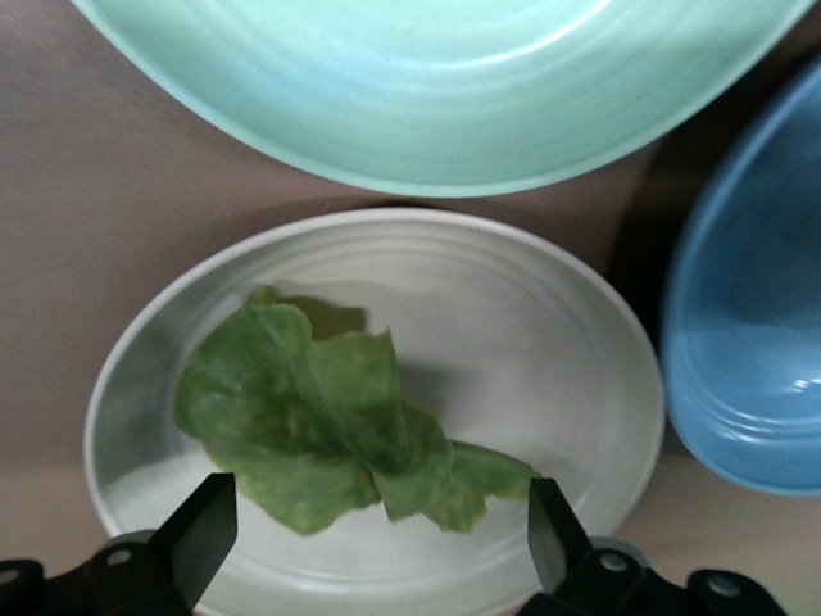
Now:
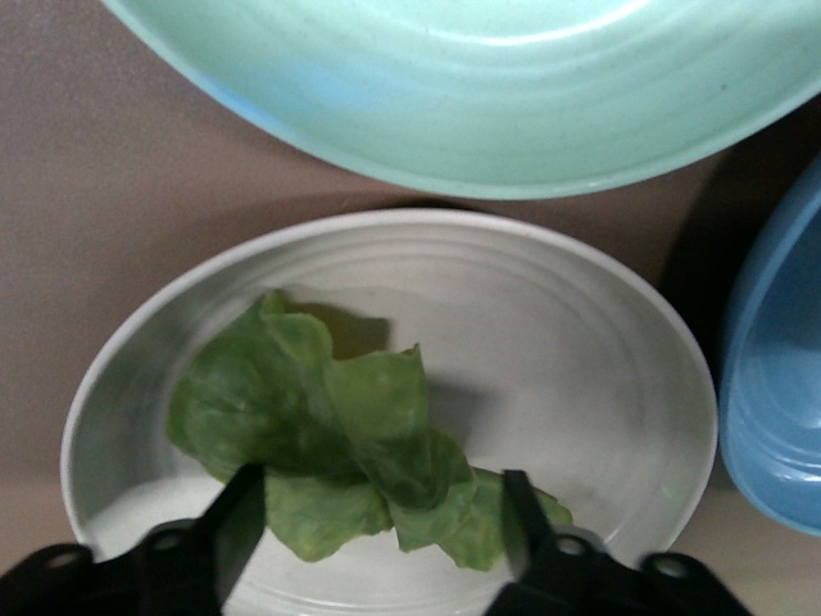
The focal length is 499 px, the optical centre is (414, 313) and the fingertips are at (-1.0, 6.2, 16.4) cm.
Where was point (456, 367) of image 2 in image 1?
[430, 349]
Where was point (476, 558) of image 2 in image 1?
[458, 522]
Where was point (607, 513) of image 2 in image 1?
[577, 479]
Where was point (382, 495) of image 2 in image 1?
[367, 468]
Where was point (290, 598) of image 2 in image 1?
[292, 571]
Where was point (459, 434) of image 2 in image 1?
[438, 411]
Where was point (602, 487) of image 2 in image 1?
[571, 455]
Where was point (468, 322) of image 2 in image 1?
[439, 308]
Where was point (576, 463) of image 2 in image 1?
[546, 435]
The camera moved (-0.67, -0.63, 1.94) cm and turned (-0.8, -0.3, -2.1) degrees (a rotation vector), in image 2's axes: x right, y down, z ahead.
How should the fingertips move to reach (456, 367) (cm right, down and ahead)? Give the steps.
In image 1: (430, 349)
Lens distortion: small
Corrected for the turn = (430, 349) rotated by (0.8, 0.3, 2.1) degrees = (431, 343)
Parallax in x = 431 − 456 = -25 px
Pixels from centre = 431 − 414 = 17 px
Depth = (focal length × move right − pixels from centre × move ahead) / parallax = (499 × (-0.67) − 17 × 1.94) / (-25) = (-334.33 − 32.98) / (-25) = -367.31 / (-25) = 14.7 cm
Right of the camera = (x − centre x) × depth / focal length = (456 − 414) × 14.7 / 499 = 1.2 cm
Down from the camera = (y − centre y) × depth / focal length = (367 − 313) × 14.7 / 499 = 1.6 cm
Offset = (right, down, depth) − fingertips = (1.2, 1.6, 14.7) − (-1.0, 6.2, 16.4) = (2.2, -4.6, -1.7) cm
Is that point where the fingertips would close? no
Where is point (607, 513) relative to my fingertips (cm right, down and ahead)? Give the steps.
In image 1: (577, 479)
Lens distortion: small
Corrected for the turn = (577, 479) rotated by (0.8, 0.3, 2.1) degrees = (573, 477)
Parallax in y = 477 − 513 = -36 px
Pixels from centre = 477 − 313 = 164 px
Depth = (focal length × move down − pixels from centre × move ahead) / parallax = (499 × (-0.63) − 164 × 1.94) / (-36) = (-314.37 − 318.16) / (-36) = -632.53 / (-36) = 17.6 cm
Right of the camera = (x − centre x) × depth / focal length = (607 − 414) × 17.6 / 499 = 6.8 cm
Down from the camera = (y − centre y) × depth / focal length = (513 − 313) × 17.6 / 499 = 7.1 cm
Offset = (right, down, depth) − fingertips = (6.8, 7.1, 17.6) − (-1.0, 6.2, 16.4) = (7.8, 0.9, 1.2) cm
Is that point where the fingertips would close? no
